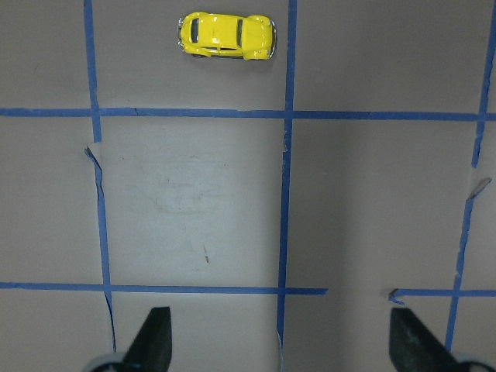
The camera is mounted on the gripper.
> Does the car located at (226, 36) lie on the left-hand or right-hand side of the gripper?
I'm going with left.
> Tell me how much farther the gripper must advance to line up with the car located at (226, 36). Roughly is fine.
About 27 cm along the axis.
